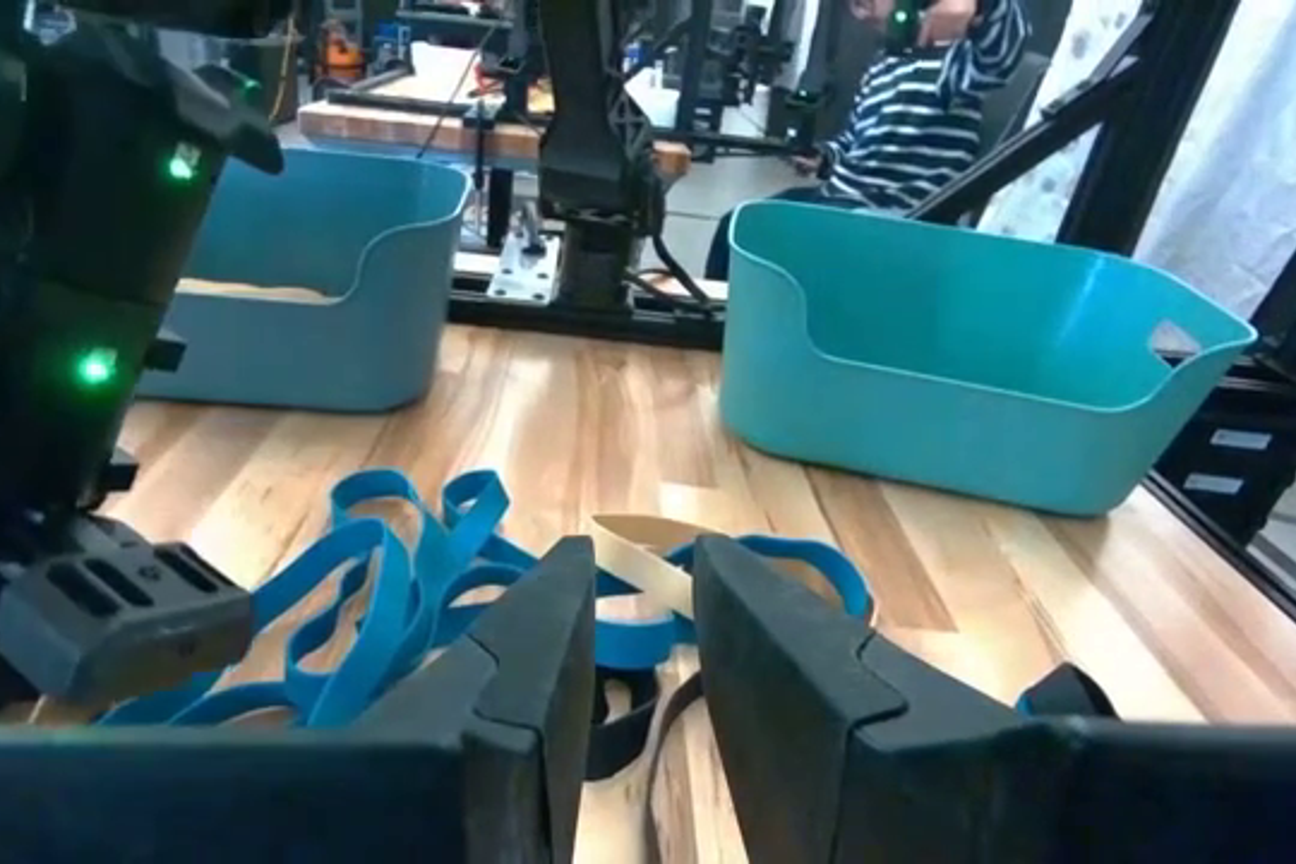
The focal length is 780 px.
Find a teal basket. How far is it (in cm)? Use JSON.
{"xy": [1016, 346], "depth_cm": 57.6}
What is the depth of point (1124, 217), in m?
0.560
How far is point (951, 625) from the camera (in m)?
0.357
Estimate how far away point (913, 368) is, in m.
0.601
